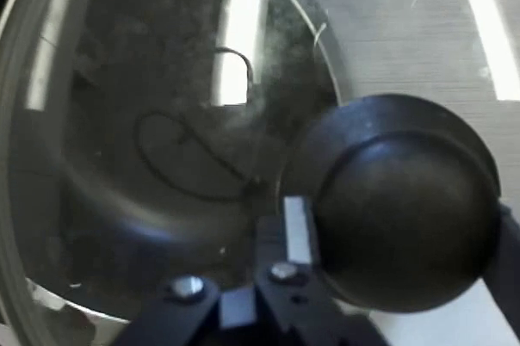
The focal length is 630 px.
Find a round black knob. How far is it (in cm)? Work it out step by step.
Pixel: (393, 170)
Opposite edges: (350, 103), (449, 299)
Apparent size = sqrt((449 - 350)^2 + (299 - 103)^2) = 220 px
Actual size ≈ 5.8 cm
Distance from the camera = focal length * actual size / apparent size = 630 * 5.8 / 220 = 16.6 cm
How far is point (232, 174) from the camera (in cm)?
21.2
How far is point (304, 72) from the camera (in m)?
0.208
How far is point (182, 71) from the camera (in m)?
0.209
